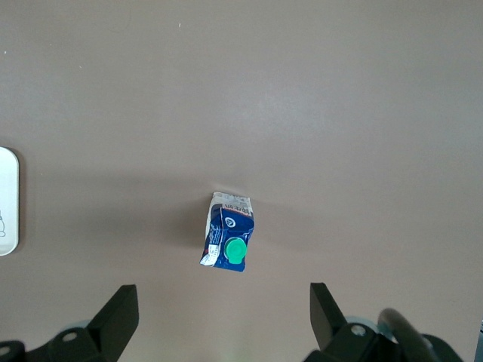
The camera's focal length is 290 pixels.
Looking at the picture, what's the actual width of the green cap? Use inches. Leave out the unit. 1.2
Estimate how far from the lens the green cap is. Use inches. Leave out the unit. 16.3
